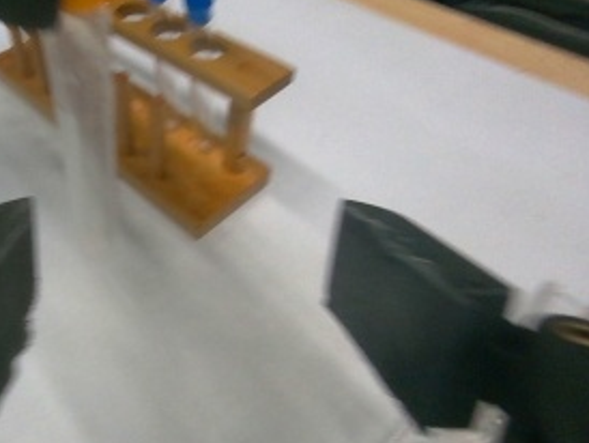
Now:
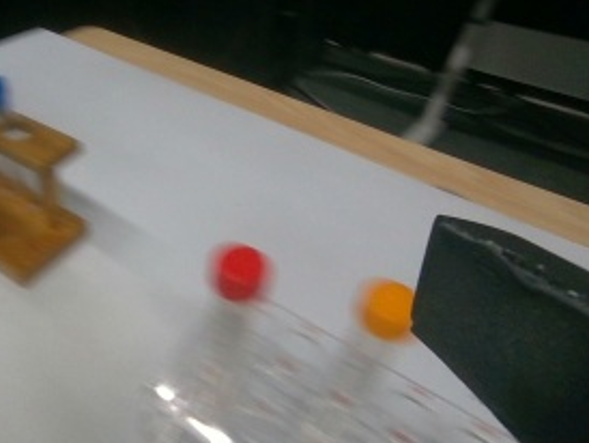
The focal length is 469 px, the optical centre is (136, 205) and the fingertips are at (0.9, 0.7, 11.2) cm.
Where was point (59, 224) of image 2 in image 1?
[235, 168]
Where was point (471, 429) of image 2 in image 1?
out of view
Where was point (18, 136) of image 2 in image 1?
[214, 58]
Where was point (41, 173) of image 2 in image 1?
[236, 104]
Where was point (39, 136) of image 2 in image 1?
[244, 59]
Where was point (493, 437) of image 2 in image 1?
out of view
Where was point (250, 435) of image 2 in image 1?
out of view
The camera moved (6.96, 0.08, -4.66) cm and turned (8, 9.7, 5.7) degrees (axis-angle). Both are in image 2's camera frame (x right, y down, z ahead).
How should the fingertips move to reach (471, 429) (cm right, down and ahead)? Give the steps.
Match in image 1: out of view, so can't triangulate
Depth ≈ 18.1 cm
Right of the camera ≈ 13.1 cm
Down from the camera ≈ 8.7 cm
From the fingertips = (right, down, depth) - fingertips = (13.1, 8.7, 18.1) - (0.9, 0.7, 11.2) = (12.2, 8.0, 6.9) cm
Would the fingertips close on that exact spot? no
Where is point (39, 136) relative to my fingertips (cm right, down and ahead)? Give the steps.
Match in image 1: (244, 59)
Lens distortion: small
Without the rotation = (244, 59) rotated by (-8, -9.7, -5.7) degrees = (150, 125)
Parallax in x = 150 - 39 = 111 px
Pixels from centre = 150 - 136 = 14 px
Depth = (focal length × move right - pixels from centre × move ahead) / parallax = (469 × 6.96 - 14 × (-4.66)) / 111 = (3264.24 - (-65.24)) / 111 = 3329.48 / 111 = 30.0 cm
Right of the camera = (x - centre x) × depth / focal length = (39 - 136) × 30.0 / 469 = -6.2 cm
Down from the camera = (y - centre y) × depth / focal length = (136 - 205) × 30.0 / 469 = -4.4 cm
From the fingertips = (right, down, depth) - fingertips = (-6.2, -4.4, 30.0) - (0.9, 0.7, 11.2) = (-7.1, -5.1, 18.8) cm
Would the fingertips close on that exact spot? no
